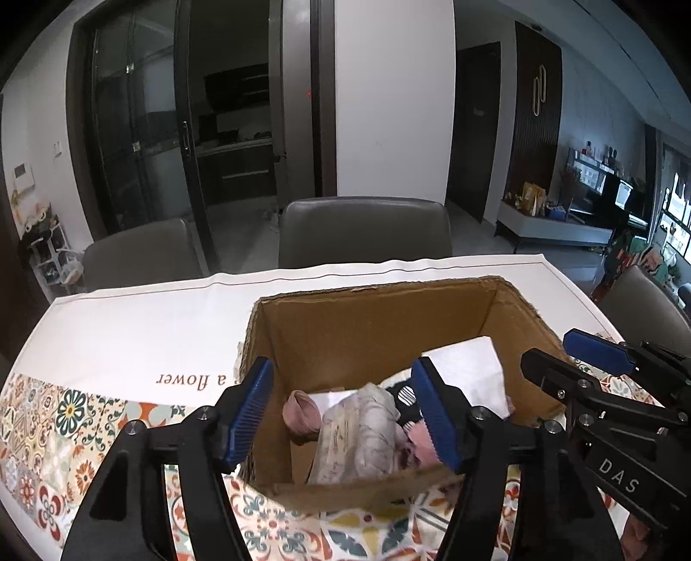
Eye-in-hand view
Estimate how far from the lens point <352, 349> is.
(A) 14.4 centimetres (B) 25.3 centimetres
(B)
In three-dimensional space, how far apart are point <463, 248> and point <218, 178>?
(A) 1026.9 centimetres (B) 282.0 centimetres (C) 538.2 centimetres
(B)
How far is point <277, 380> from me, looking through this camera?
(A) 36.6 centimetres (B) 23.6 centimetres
(B)
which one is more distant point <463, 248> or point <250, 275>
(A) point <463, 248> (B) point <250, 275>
(A)
